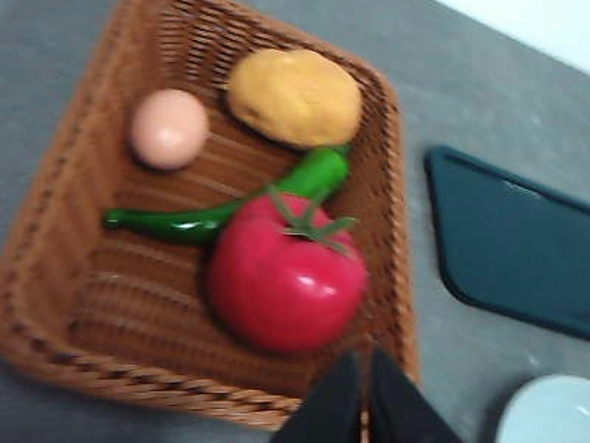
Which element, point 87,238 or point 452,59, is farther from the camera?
point 452,59

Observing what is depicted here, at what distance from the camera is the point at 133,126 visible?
381mm

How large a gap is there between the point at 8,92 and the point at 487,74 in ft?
1.581

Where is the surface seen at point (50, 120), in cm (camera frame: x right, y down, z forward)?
(-14.2, -5.9, 41.0)

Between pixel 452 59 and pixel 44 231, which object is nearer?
pixel 44 231

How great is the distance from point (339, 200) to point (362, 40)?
0.248 meters

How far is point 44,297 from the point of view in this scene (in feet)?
0.983

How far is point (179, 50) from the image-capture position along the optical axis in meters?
0.462

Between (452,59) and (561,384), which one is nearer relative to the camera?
(561,384)

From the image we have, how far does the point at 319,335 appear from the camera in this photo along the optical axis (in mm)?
324

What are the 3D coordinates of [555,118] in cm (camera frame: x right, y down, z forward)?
(28.6, -11.3, 71.1)

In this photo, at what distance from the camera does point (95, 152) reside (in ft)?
1.136

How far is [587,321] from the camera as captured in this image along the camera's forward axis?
50.9 centimetres

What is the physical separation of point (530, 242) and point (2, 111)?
396mm

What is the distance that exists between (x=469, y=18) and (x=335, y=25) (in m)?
0.229

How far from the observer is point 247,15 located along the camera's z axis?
1.484 feet

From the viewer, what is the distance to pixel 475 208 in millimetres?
537
